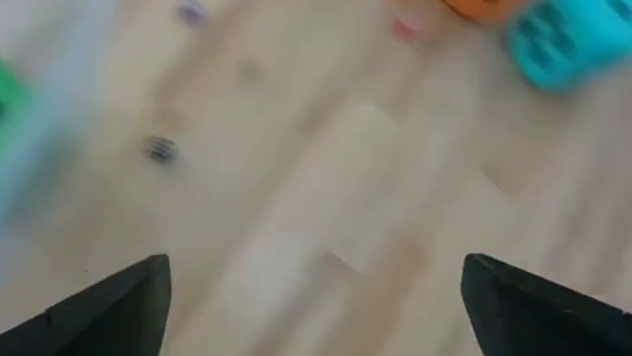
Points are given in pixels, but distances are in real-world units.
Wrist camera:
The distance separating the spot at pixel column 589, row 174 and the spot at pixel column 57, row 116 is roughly 47.0 cm.
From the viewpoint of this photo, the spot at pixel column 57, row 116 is 32.9 cm away.
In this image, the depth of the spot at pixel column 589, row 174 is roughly 46.5 cm.
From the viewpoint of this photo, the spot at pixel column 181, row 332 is 32.2 cm away.
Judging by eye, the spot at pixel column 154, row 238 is 33.1 cm from the camera.
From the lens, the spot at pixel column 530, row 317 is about 8.5 cm away.
